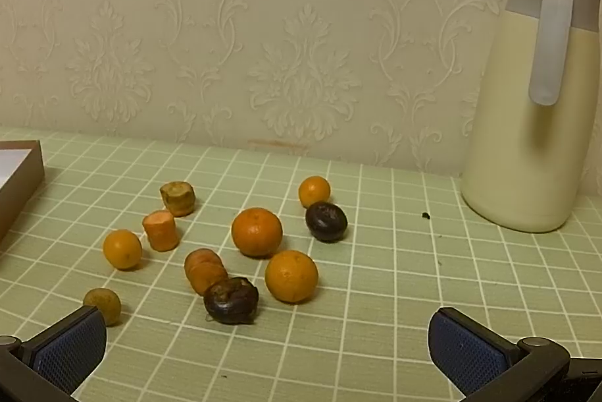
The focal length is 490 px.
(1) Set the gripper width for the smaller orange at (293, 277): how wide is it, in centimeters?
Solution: I'd say 4 cm.
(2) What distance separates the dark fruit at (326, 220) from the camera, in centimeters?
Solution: Approximately 45 cm.
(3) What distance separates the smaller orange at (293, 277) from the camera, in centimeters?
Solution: Estimated at 36 cm.
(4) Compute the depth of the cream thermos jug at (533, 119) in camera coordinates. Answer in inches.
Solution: 17 in or so.
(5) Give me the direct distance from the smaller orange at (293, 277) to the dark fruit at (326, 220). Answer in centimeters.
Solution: Looks like 10 cm.
